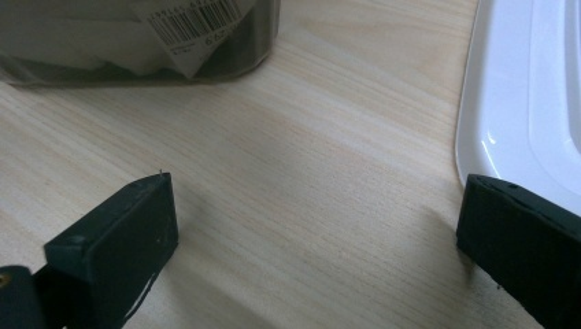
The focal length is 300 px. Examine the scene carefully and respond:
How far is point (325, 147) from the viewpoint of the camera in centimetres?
11.3

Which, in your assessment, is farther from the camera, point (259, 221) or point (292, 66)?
point (292, 66)

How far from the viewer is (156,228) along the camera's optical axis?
72mm

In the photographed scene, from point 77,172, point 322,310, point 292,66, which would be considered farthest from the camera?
point 292,66

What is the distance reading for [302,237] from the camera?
97 mm

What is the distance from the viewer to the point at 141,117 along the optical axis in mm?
119

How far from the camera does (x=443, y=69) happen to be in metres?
0.13

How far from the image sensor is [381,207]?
102mm

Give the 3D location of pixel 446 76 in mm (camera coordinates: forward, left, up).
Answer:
(129, -68, 38)

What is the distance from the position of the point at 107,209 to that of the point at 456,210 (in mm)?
103

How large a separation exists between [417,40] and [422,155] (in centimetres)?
6.2

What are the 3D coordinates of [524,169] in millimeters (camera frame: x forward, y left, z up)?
(99, -78, -2)

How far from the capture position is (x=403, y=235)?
97 mm

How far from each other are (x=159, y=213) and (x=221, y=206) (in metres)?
0.03

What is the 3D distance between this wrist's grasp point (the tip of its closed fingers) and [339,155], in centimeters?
1.4

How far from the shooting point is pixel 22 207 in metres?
0.10

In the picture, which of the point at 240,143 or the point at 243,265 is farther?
the point at 240,143

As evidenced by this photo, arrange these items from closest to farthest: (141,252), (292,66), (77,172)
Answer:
(141,252)
(77,172)
(292,66)

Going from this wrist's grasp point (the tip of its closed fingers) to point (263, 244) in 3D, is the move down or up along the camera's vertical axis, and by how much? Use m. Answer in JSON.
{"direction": "down", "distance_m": 0.019}

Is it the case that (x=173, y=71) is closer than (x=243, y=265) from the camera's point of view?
No

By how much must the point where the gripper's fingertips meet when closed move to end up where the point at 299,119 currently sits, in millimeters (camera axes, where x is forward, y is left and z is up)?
(6, 5, 24)

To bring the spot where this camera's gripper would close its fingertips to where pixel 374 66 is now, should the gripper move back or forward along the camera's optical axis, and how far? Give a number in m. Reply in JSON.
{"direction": "forward", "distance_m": 0.019}

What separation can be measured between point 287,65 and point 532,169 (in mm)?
100

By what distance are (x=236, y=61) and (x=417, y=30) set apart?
3.48 inches

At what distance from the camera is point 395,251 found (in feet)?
0.31

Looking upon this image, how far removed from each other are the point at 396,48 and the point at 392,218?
3.20 inches

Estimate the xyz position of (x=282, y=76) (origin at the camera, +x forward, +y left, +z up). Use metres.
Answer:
(0.129, 0.003, 0.038)
